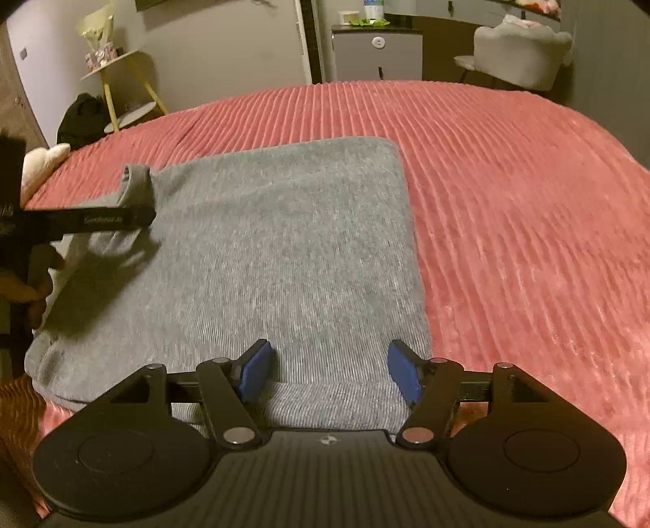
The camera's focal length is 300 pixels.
From the camera, how far is point (167,355) (metres)?
=> The depth is 0.14 meters.
Depth to the red ribbed bedspread @ (528,202), please. (in metres)
=> The red ribbed bedspread @ (528,202) sits about 0.26 meters away.
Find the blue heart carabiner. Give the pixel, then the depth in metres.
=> I don't see the blue heart carabiner anywhere in the frame.
Where in the image do you see a white cabinet, and how far from the camera (in metres)?
=> (377,48), 1.13 meters
How far is it from point (516,327) over to point (349,353) (metres)?
=> Around 0.13 meters, point to point.
